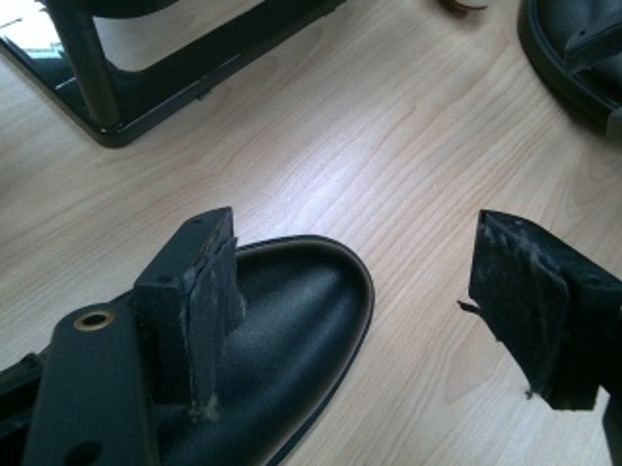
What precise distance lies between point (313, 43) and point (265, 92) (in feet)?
0.202

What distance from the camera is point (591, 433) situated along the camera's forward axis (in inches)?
8.91

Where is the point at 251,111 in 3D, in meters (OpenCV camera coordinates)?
(-0.038, -0.078, 0.272)

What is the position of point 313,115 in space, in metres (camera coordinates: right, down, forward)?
(0.002, -0.078, 0.280)

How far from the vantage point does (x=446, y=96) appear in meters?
0.311

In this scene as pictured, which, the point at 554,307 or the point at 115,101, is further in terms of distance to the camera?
the point at 115,101

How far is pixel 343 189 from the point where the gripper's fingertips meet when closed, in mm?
152

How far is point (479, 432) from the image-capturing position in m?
0.215

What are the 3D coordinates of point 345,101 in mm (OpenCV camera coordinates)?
(23, -90, 290)

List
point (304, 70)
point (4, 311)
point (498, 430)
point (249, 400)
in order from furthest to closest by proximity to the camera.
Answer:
point (304, 70) → point (498, 430) → point (4, 311) → point (249, 400)

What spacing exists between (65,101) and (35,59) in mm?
36

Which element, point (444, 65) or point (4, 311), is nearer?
point (4, 311)

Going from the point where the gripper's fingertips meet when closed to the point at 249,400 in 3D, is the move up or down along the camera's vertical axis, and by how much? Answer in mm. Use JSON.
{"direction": "down", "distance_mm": 63}

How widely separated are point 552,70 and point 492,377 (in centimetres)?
24.5

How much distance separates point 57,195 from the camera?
225 mm

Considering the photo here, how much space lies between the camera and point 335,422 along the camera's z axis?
20.4 cm

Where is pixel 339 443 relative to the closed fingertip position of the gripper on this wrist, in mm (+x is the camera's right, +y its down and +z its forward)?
(3, 99, 89)

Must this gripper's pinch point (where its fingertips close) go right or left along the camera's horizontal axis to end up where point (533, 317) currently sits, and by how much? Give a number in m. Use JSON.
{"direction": "right", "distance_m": 0.032}

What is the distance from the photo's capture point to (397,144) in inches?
11.15

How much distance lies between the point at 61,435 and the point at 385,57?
12.65 inches

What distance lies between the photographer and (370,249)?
9.72 inches

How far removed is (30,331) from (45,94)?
14.0 cm

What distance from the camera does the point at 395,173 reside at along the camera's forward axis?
27.3 cm

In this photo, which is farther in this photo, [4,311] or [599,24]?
[599,24]

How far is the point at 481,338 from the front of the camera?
237mm

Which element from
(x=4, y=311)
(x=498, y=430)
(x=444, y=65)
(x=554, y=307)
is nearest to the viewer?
(x=554, y=307)

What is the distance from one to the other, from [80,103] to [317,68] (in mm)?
154
